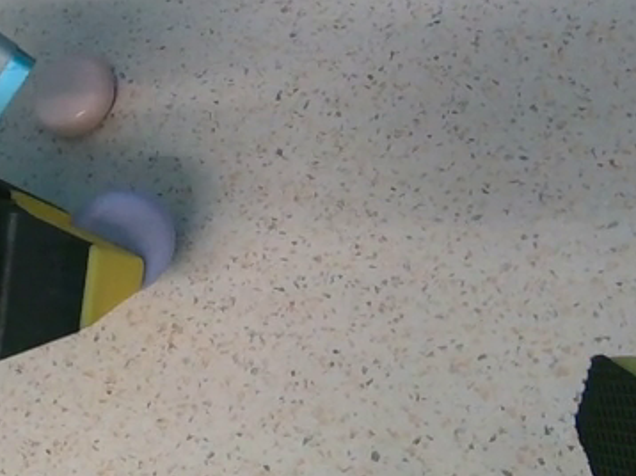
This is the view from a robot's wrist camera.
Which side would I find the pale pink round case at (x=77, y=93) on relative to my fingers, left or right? Left
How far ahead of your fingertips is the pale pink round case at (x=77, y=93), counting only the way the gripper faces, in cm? Approx. 29.0 centimeters
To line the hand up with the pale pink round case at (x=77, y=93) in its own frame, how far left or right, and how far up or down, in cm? 8.8 centimeters left; 7.9 centimeters down
